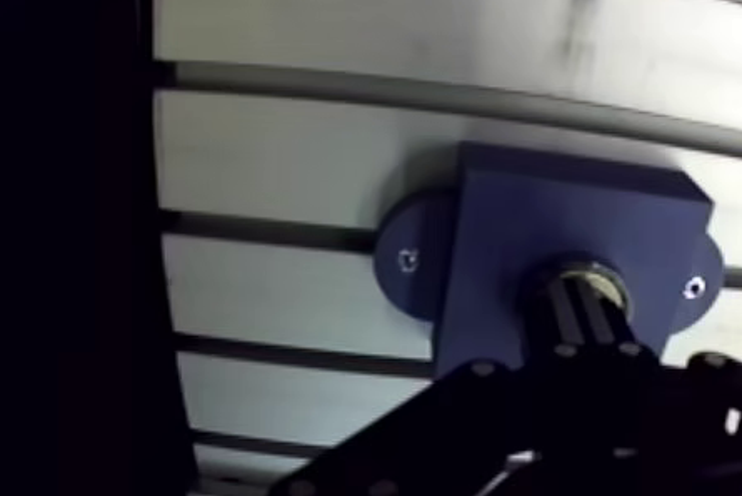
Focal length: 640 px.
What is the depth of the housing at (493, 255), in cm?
19.6
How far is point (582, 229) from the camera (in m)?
0.180
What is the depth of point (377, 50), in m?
0.177
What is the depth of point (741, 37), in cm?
17.8
